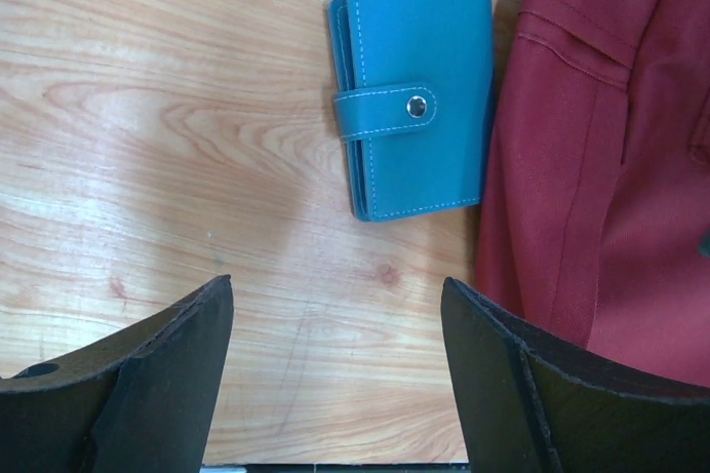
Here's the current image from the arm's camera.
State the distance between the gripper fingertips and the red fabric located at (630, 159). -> around 150 mm
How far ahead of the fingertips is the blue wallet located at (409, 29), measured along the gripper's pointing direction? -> around 112 mm
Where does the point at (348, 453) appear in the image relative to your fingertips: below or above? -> below
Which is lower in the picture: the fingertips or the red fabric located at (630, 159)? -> the fingertips
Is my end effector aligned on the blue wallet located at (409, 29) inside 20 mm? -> no
